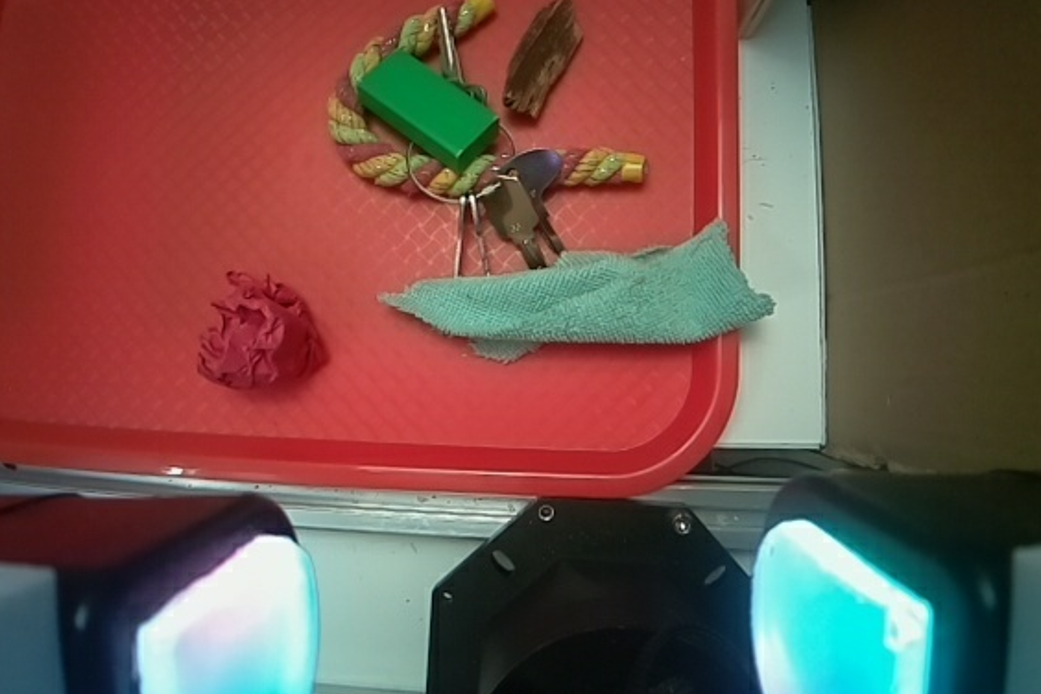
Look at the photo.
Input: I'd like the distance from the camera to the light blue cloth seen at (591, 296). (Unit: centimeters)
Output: 26.5 cm
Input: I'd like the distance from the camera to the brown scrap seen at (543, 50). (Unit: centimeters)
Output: 28.8 cm
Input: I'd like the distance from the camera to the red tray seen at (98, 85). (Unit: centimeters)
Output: 30.1 cm
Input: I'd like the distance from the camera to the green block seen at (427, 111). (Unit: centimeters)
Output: 27.1 cm
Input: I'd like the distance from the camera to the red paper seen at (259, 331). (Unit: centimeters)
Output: 25.5 cm
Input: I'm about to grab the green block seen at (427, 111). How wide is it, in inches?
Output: 1.3 in
